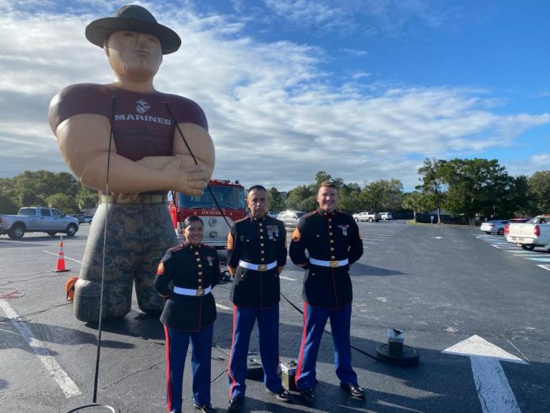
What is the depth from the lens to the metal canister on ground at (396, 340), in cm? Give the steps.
Opposite edges: (396, 329), (395, 356)
True size across the line of sight: about 27.6 cm
Size in the image = sqrt((396 - 395)^2 + (356 - 329)^2) = 27 px
Focal length: about 390 px
Depth = focal length * true size / size in the image = 390 * 27.6 / 27 = 398.7 cm
